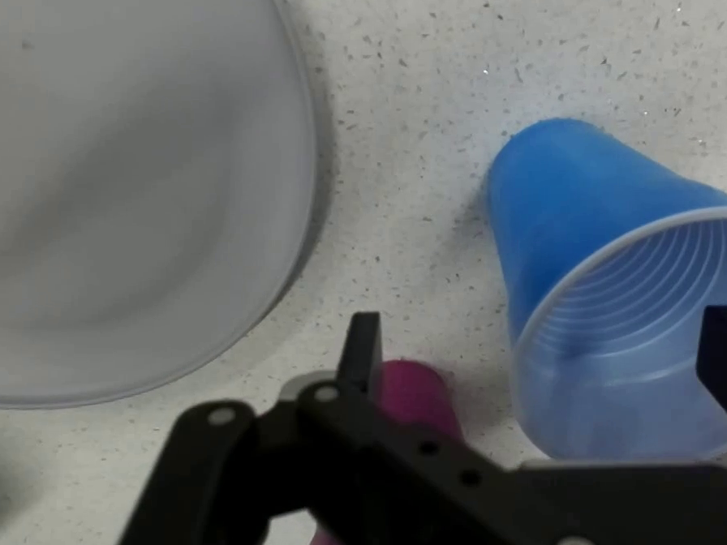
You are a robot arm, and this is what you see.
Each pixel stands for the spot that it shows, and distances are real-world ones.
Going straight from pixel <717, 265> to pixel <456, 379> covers 0.15 meters.
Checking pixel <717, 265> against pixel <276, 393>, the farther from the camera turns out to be pixel <276, 393>.
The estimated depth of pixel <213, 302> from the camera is 0.27 meters.
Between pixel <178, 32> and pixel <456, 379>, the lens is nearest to pixel <178, 32>.
